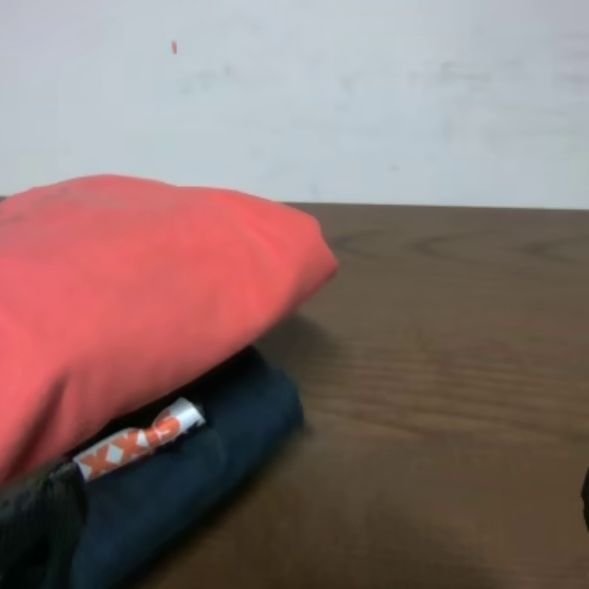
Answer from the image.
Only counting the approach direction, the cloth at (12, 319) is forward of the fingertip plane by 9.8 centimeters.
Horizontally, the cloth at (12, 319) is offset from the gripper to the left.
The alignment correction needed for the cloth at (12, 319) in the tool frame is 11.8 centimeters to the left and 2.0 centimeters down.
